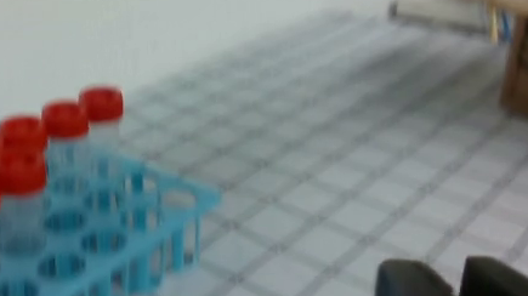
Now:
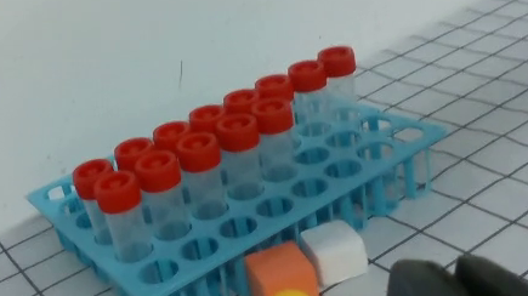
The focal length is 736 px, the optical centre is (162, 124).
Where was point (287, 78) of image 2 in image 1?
[40, 122]
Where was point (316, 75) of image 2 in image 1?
[77, 123]
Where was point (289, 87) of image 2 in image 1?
[43, 135]
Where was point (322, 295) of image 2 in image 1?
out of view
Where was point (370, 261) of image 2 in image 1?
out of view
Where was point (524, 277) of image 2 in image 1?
out of view
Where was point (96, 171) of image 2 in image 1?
out of view
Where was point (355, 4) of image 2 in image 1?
[117, 38]
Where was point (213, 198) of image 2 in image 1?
out of view
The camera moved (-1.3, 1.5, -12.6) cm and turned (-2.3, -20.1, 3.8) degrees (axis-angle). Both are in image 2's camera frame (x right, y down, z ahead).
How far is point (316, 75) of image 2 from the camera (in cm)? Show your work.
Match in image 1: (77, 123)
Lens distortion: small
With the camera's turn undone = (77, 123) rotated by (2.3, 20.1, -3.8) degrees = (338, 90)
Shift in x = 338 - 316 = 22 px
Pixels from centre = 338 - 162 = 176 px
Depth = (focal length · move right - pixels from centre · move ahead) / shift = (736 · (-1.3) - 176 · (-12.6)) / 22 = (-956.8 - (-2217.6)) / 22 = 1260.8 / 22 = 57.3 cm
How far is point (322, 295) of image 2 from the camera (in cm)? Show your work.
Match in image 1: out of view, so can't triangulate
Estimated depth ≈ 48.9 cm
